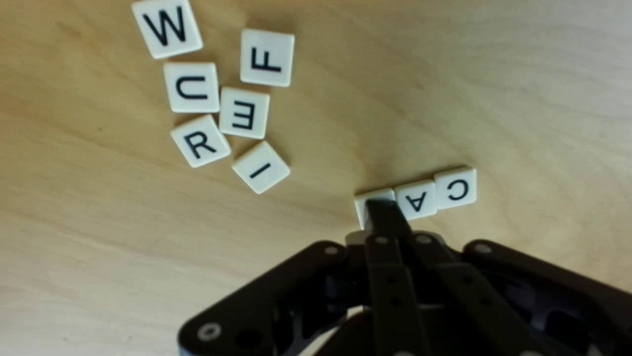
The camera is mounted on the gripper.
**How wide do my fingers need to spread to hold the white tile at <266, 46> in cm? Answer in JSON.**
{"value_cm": 1.9}

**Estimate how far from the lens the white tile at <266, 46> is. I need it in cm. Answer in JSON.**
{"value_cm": 13.0}

